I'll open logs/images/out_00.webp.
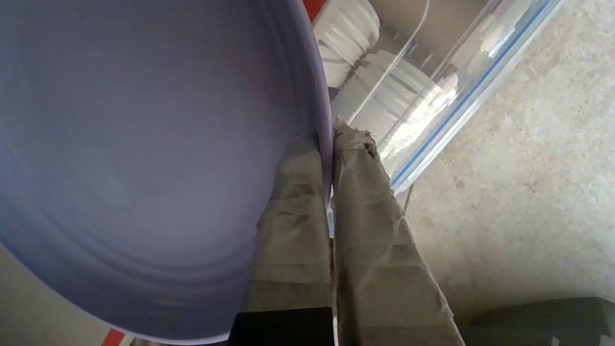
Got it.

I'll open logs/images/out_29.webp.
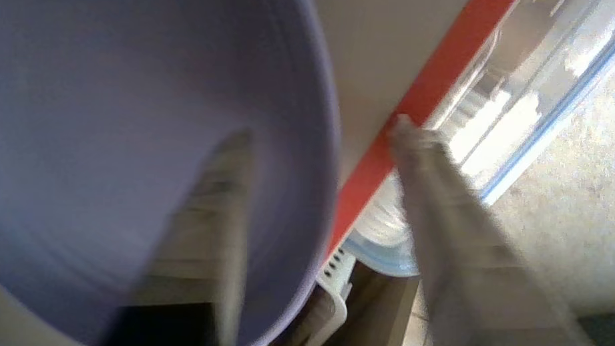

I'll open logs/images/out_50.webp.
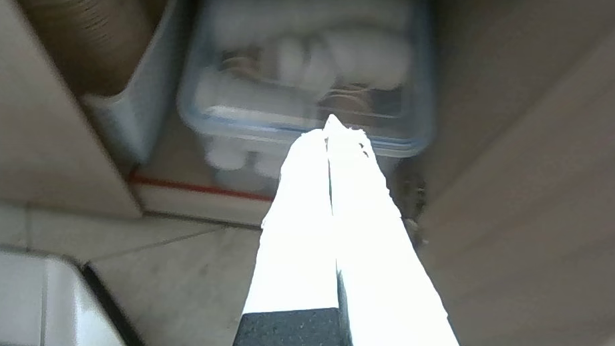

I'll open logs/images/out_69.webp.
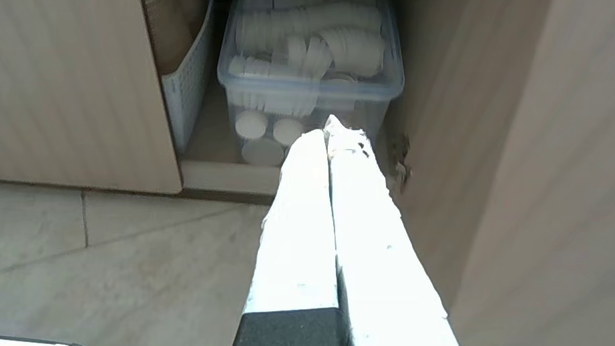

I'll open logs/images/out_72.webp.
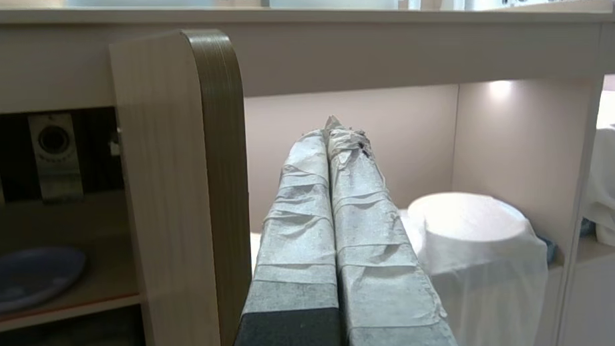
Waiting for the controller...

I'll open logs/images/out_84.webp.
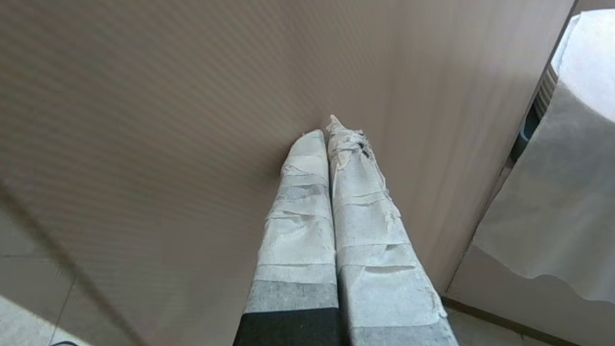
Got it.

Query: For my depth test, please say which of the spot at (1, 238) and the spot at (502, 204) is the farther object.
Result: the spot at (1, 238)
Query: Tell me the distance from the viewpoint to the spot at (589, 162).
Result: ~48.9 cm
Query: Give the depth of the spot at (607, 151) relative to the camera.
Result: ~47.5 cm
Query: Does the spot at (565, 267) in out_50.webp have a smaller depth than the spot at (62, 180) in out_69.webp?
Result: yep
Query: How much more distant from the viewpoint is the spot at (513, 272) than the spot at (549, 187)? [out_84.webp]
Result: ~12.4 cm
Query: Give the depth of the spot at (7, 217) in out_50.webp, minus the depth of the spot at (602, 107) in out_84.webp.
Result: 21.7 cm
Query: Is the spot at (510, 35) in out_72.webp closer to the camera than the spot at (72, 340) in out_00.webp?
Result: nope
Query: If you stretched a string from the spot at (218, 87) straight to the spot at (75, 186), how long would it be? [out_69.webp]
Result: ~35.7 cm
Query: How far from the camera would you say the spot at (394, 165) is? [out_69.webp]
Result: ~76.7 cm
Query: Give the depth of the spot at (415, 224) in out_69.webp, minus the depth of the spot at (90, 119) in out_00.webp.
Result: 51.8 cm
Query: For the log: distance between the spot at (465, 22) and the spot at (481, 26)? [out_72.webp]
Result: ~3.3 cm
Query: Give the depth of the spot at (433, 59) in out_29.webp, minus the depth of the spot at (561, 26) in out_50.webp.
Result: -21.9 cm
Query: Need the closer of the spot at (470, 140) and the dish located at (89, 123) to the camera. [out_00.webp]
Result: the dish located at (89, 123)
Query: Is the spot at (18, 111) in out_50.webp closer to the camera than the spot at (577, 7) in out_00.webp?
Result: yep
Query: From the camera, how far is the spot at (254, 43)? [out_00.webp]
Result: ~13.3 cm
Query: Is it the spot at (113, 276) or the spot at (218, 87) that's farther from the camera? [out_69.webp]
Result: the spot at (218, 87)
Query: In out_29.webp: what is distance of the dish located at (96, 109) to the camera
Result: ~15.8 cm
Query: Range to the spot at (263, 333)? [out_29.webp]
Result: ~13.4 cm
